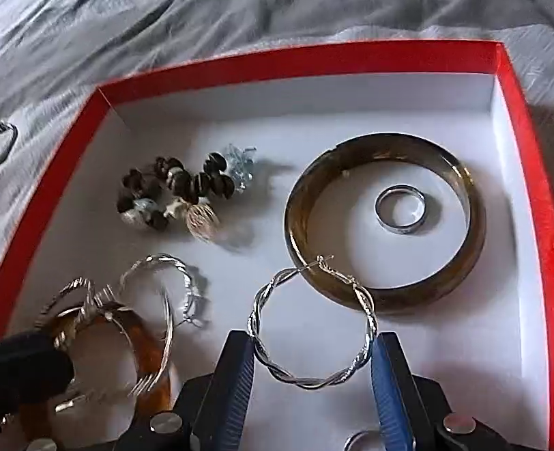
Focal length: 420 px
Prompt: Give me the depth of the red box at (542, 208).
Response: About 4.3 in

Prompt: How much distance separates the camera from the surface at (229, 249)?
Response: About 6.7 in

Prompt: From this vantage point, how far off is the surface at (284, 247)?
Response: About 6.5 in

